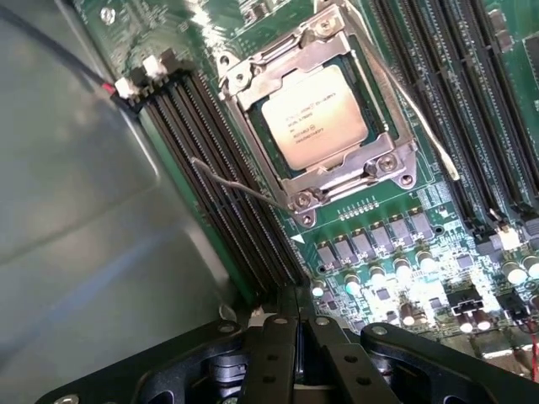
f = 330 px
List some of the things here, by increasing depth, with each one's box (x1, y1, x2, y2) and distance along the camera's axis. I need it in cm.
- black RAM slot: [459, 0, 539, 199]; 13.8 cm
- black RAM slot: [429, 0, 531, 213]; 13.8 cm
- black RAM slot: [399, 1, 504, 227]; 14.5 cm
- black RAM slot: [371, 0, 484, 235]; 14.6 cm
- cylindrical capacitor: [522, 256, 539, 279]; 15.9 cm
- silver CPU processor: [216, 0, 417, 227]; 15.9 cm
- metal CPU socket: [261, 65, 368, 170]; 16.0 cm
- cylindrical capacitor: [502, 261, 527, 284]; 16.1 cm
- cylindrical capacitor: [472, 310, 491, 331]; 17.0 cm
- cylindrical capacitor: [416, 251, 437, 272]; 17.0 cm
- cylindrical capacitor: [456, 314, 473, 333]; 17.2 cm
- green motherboard: [72, 0, 539, 346]; 17.3 cm
- cylindrical capacitor: [393, 258, 413, 281]; 17.6 cm
- cylindrical capacitor: [370, 266, 385, 285]; 17.8 cm
- black RAM slot: [185, 74, 304, 284]; 18.0 cm
- cylindrical capacitor: [399, 303, 415, 327]; 18.1 cm
- cylindrical capacitor: [344, 274, 360, 295]; 18.4 cm
- cylindrical capacitor: [311, 279, 326, 298]; 19.1 cm
- black RAM slot: [146, 104, 268, 295]; 19.8 cm

